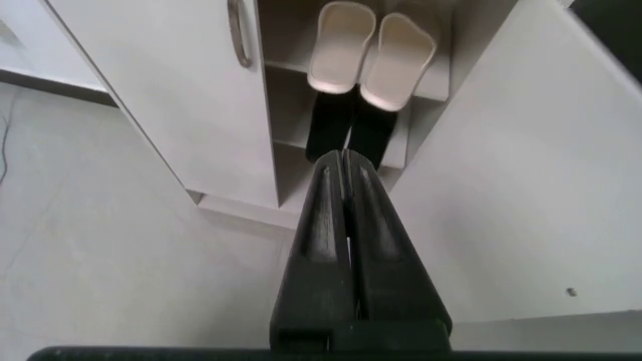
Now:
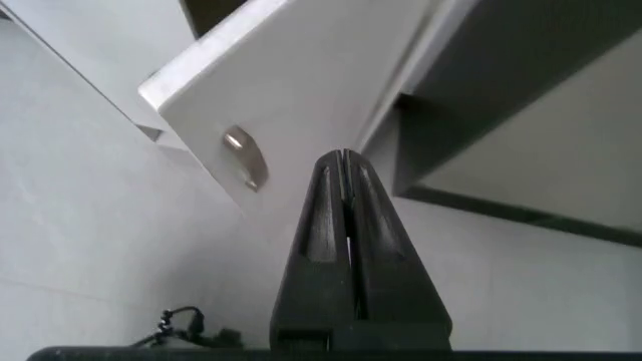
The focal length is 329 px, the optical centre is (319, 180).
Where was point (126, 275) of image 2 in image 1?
[162, 334]
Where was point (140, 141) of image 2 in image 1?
[186, 205]
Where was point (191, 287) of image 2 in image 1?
[224, 347]
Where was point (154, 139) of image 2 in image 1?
[197, 202]
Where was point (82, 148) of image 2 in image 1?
[131, 211]
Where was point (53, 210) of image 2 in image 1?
[99, 268]
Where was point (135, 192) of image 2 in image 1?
[176, 251]
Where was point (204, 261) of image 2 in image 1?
[237, 320]
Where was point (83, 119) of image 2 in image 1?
[134, 185]
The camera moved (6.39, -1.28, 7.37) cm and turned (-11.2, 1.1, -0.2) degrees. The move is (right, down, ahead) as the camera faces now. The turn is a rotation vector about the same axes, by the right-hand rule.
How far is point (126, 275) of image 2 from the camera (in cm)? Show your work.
Same point in image 1: (162, 334)
Lens distortion: small
With the camera's turn undone = (162, 334) rotated by (11.2, -1.1, 0.2) degrees = (165, 262)
Disparity in x = 165 - 126 = 39 px
Pixels from centre = 165 - 319 = -154 px
Depth = (focal length · move right - pixels from centre · move ahead) / disparity = (329 · 6.39 - (-154) · 7.37) / 39 = (2102.31 - (-1134.98)) / 39 = 3237.29 / 39 = 83.0 cm
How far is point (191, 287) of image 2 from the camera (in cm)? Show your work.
Same point in image 1: (224, 347)
Lens distortion: small
With the camera's turn undone = (224, 347) rotated by (11.2, -1.1, 0.2) degrees = (224, 273)
Disparity in x = 224 - 191 = 33 px
Pixels from centre = 224 - 319 = -95 px
Depth = (focal length · move right - pixels from centre · move ahead) / disparity = (329 · 6.39 - (-95) · 7.37) / 33 = (2102.31 - (-700.15)) / 33 = 2802.46 / 33 = 84.9 cm
